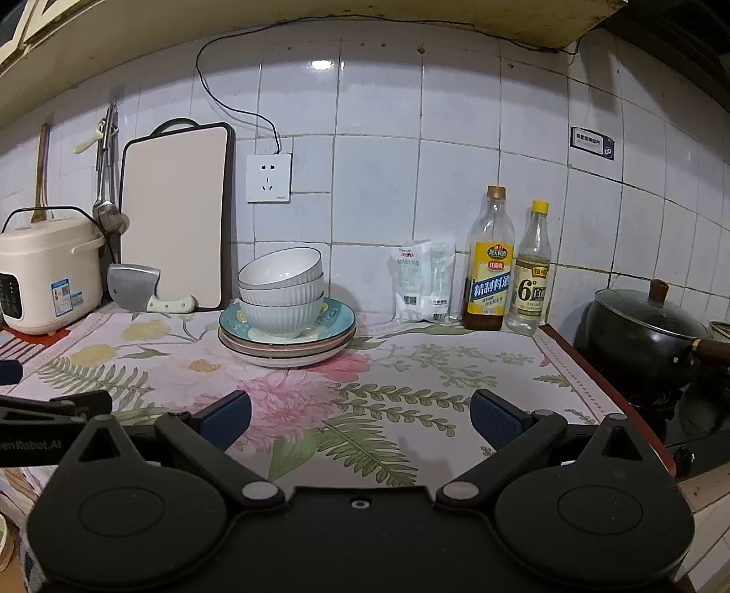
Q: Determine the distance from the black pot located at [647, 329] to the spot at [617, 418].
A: 46.8 cm.
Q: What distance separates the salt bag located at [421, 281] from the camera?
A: 59.9 cm.
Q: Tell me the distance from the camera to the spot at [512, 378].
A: 44.4 cm.
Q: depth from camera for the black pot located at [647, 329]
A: 37.7 cm.
